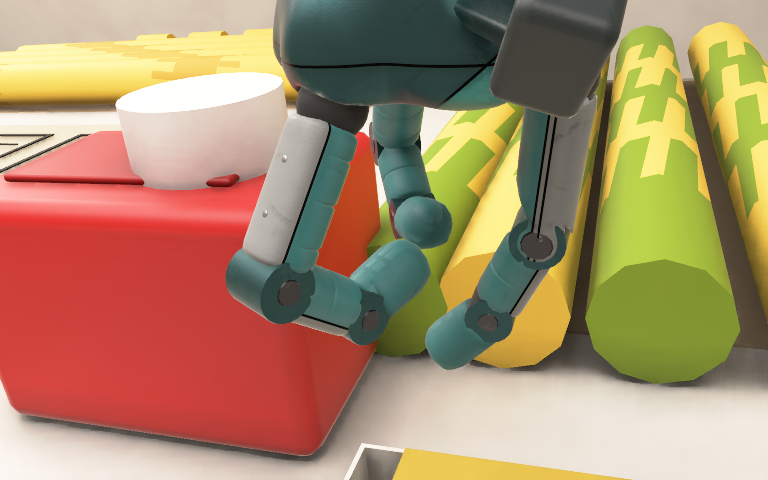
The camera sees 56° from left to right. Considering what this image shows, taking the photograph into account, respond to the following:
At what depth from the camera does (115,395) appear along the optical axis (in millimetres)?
502

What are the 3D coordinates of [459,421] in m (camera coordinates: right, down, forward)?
(0.053, 0.127, 0.503)

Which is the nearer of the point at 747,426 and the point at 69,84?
the point at 747,426

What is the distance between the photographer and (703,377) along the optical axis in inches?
20.56

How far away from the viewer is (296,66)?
0.186 m

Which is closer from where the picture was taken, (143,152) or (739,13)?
(143,152)

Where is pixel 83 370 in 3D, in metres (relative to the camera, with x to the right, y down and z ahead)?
(-0.209, 0.091, 0.501)

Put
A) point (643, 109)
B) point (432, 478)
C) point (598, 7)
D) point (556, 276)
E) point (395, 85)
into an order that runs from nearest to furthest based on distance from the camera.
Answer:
1. point (598, 7)
2. point (395, 85)
3. point (432, 478)
4. point (556, 276)
5. point (643, 109)

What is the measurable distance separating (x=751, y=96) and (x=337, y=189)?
77.3cm

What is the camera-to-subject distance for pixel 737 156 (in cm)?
70.8

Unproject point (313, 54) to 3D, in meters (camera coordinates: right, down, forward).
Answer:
(-0.018, -0.047, 0.183)

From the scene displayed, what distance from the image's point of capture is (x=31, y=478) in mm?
490

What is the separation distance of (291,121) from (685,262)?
363 millimetres

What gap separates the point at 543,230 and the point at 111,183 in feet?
1.124

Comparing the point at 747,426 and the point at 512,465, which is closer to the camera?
the point at 512,465

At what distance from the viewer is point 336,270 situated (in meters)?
0.487

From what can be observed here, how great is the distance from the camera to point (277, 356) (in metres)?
0.441

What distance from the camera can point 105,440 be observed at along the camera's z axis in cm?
52.0

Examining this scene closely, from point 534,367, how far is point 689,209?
0.563ft

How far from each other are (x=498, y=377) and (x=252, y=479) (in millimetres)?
195

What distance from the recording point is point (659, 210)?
0.549 metres

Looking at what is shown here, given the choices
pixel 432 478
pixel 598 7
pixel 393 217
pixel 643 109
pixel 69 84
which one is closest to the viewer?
pixel 598 7

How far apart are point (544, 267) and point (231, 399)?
0.299 meters
